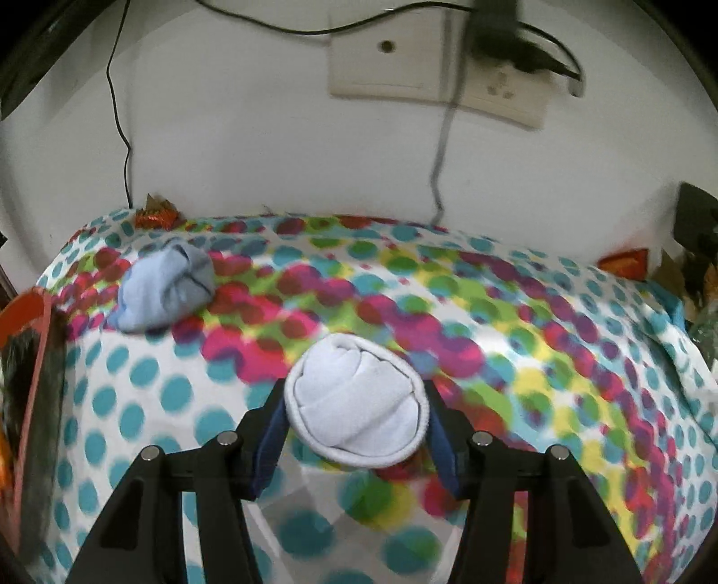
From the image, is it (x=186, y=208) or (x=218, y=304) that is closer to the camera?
(x=218, y=304)

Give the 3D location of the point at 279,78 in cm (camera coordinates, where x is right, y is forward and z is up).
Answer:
(-6.0, 15.9, 18.6)

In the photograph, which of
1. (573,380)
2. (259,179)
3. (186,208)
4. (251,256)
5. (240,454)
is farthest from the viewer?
(186,208)

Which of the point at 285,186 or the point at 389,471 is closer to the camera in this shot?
the point at 389,471

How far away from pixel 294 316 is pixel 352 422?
0.317 ft

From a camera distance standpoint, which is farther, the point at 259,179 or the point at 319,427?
the point at 259,179

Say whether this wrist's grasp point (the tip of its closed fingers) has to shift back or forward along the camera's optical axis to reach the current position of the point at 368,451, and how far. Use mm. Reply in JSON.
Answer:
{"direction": "back", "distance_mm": 43}

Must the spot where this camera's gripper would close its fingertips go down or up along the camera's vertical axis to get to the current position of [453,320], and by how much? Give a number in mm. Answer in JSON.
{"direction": "up", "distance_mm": 30}

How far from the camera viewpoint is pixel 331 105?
0.574 ft

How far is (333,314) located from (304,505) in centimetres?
11.1

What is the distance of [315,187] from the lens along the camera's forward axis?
0.234m

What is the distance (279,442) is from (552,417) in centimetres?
14.5

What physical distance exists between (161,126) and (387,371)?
317mm

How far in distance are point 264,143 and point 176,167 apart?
117 millimetres

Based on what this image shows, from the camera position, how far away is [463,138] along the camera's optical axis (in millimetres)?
176

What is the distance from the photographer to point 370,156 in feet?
0.671

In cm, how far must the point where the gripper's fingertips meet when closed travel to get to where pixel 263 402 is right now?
4.9

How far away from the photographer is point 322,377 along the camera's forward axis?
0.317 ft

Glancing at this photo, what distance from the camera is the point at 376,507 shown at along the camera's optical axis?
0.321 feet

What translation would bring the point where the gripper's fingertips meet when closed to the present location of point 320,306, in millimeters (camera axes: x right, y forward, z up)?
(-22, 47, 38)

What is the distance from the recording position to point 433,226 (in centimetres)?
24.1

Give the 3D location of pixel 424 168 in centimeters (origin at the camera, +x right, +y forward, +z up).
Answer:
(5.9, 20.3, 11.8)

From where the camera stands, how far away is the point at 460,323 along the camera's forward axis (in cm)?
16.7

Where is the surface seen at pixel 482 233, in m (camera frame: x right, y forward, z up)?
(0.123, 0.237, 0.073)

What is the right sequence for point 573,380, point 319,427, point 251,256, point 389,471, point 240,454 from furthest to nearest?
point 251,256 → point 573,380 → point 389,471 → point 319,427 → point 240,454

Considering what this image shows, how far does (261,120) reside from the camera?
0.189 m

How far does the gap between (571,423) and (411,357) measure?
0.110 metres
